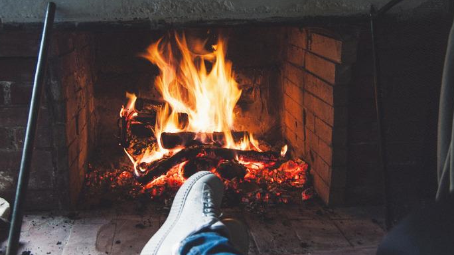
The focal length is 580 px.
more distant: the red brick at (x=6, y=117) or the burning log at (x=196, y=151) = burning log
max dimension of the burning log at (x=196, y=151) (centimeters) = 43
